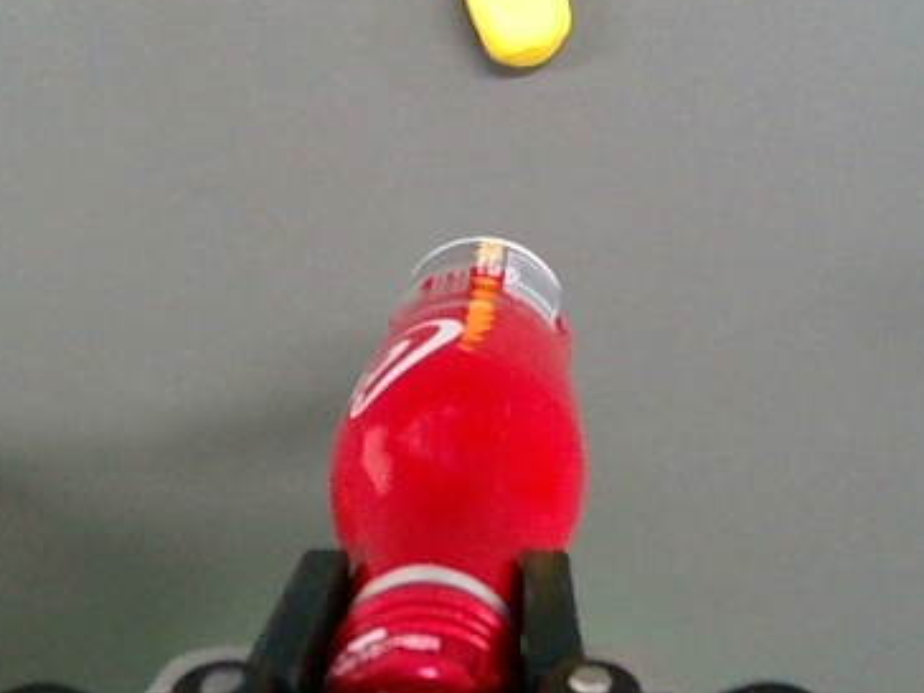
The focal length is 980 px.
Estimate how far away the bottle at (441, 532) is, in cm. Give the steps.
True span ≈ 4.0 cm
Edges: (336, 527), (567, 538)
Span in the image = √((567 − 336)² + (538 − 527)²) = 231 px
Depth = focal length × true span ÷ span in the image = 980 × 4.0 ÷ 231 = 17.0 cm
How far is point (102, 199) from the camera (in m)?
0.55
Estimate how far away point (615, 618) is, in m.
0.62
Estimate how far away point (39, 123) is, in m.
0.54
